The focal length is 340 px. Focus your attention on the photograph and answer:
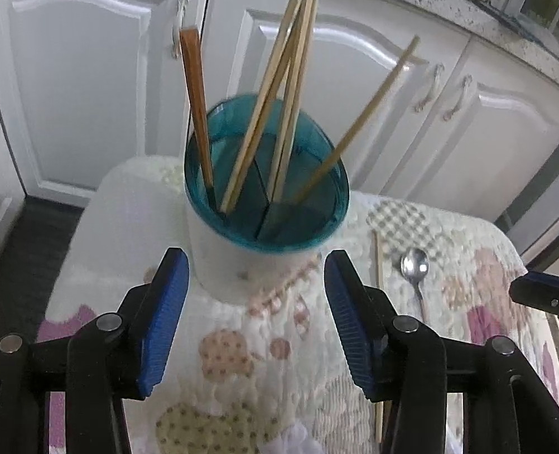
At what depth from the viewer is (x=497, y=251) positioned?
44.0 cm

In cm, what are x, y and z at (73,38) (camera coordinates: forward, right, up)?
(43.9, -34.8, 30.8)

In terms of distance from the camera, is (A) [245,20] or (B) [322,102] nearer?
(A) [245,20]

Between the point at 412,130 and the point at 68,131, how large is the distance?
0.710 m

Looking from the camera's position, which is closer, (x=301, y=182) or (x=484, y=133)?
(x=301, y=182)

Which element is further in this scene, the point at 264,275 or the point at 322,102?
the point at 322,102

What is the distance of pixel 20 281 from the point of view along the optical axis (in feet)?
2.171

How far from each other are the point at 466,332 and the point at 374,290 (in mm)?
329

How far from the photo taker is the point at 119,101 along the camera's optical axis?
0.555 metres

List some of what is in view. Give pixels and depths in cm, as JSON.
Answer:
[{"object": "dark-handled fork", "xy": [196, 109], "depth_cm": 19.2}]

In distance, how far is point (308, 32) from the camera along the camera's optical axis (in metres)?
0.227

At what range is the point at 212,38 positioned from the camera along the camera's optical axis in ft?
1.545

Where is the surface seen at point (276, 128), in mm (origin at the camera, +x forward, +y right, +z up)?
(268, -2, 79)

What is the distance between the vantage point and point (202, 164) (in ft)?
0.739

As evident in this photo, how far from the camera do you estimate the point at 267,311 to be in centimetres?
30.7

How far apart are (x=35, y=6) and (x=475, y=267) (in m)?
0.790

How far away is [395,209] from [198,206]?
300mm

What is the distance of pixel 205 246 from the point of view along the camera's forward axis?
0.238 m
